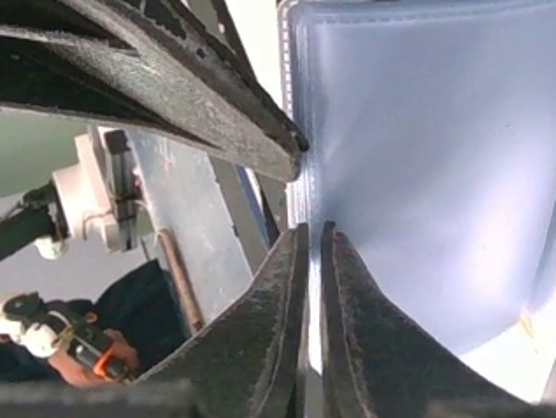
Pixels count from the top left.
How far apart, point to point, are the surface at [507, 51] and the surface at [423, 353]?
A) 1.1 in
B) 0.8 in
C) 1.7 in
D) 2.5 in
Answer: D
i need the depth for the surface at [418, 132]
A) 5.3 in
B) 3.5 in
C) 2.4 in
Answer: A
what is distance of the surface at [379, 51] to the camera
A) 4.8 in
B) 2.5 in
Answer: A
The surface at [20, 44] — depth?
A) 23.9 in
B) 5.8 in
C) 11.7 in
D) 2.8 in
Answer: B
what's the real distance the surface at [418, 132] to the surface at [20, 44]
A) 1.8 in
B) 5.2 in
C) 3.1 in
D) 8.9 in
Answer: C
whats closer to the camera the surface at [465, 339] or the surface at [423, 353]
A) the surface at [423, 353]
B) the surface at [465, 339]
Answer: A
